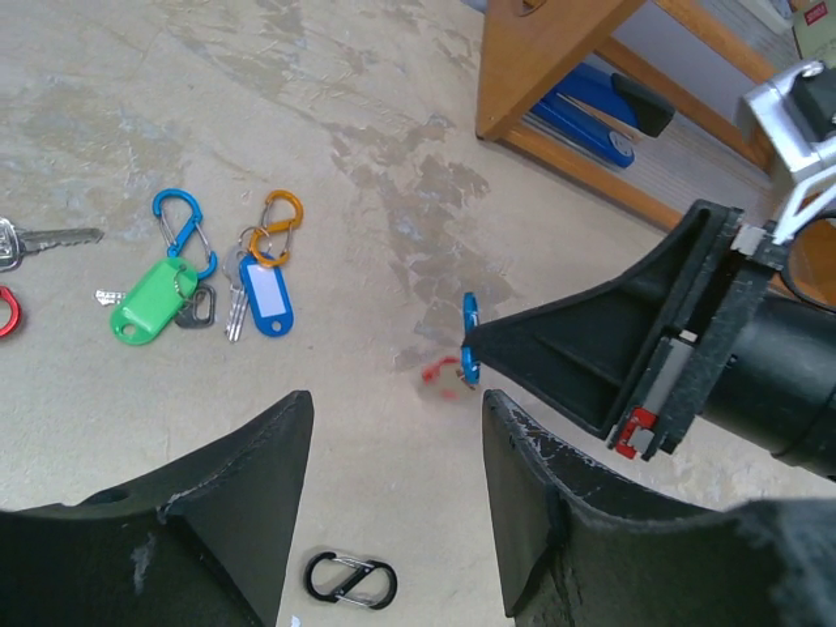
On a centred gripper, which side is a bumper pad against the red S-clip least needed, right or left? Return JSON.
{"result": "right"}

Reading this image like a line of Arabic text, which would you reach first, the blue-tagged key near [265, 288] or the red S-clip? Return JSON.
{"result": "the blue-tagged key"}

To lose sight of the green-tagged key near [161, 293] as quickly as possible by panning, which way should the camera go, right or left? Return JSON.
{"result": "right"}

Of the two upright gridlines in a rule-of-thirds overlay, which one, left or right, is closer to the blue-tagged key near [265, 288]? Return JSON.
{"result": "left"}

